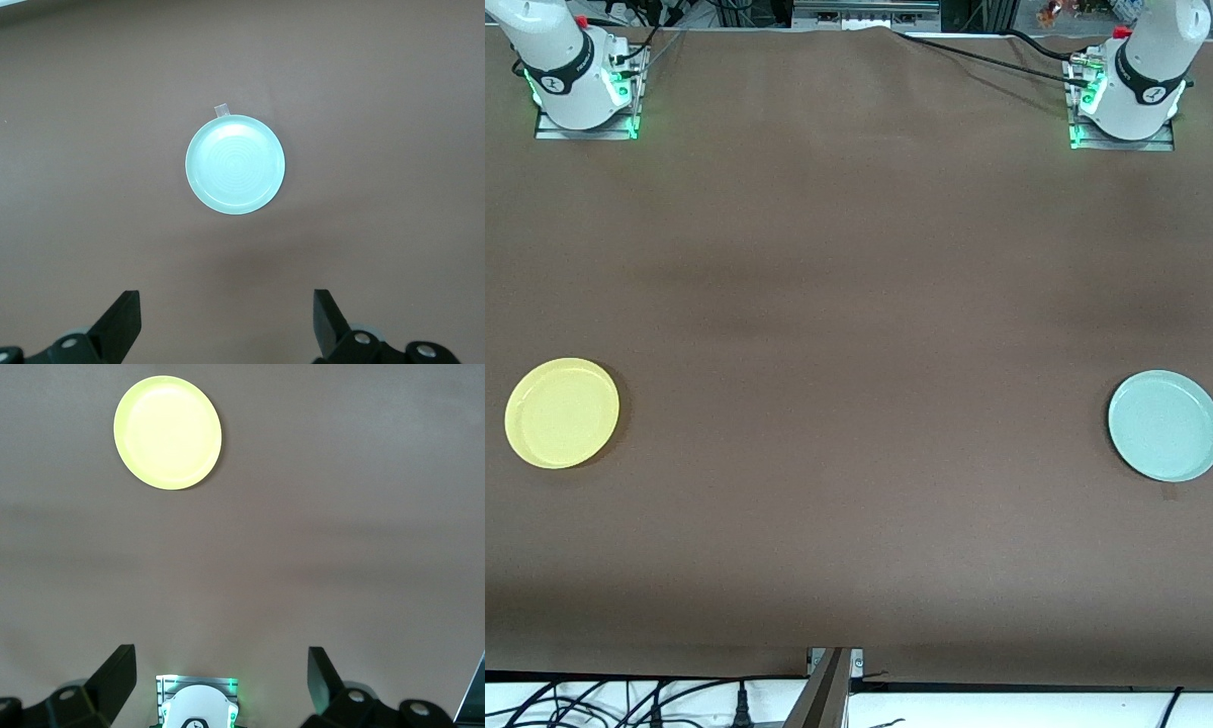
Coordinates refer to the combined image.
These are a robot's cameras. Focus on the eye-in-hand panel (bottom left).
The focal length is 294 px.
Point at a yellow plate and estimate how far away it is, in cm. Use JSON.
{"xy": [167, 432], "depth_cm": 51.8}
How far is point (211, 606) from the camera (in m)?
0.63
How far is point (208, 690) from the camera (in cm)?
68.5
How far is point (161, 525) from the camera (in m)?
0.57
